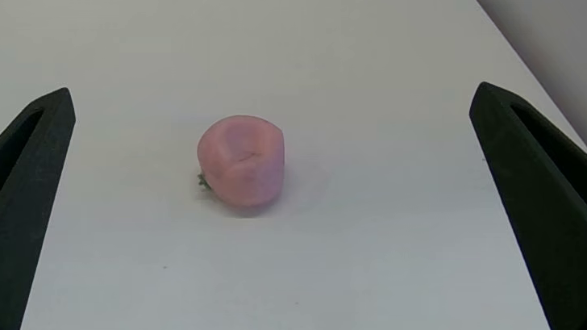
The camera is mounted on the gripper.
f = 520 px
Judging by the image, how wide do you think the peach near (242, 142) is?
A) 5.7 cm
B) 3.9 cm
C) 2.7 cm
A

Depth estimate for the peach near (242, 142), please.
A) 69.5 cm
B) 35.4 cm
B

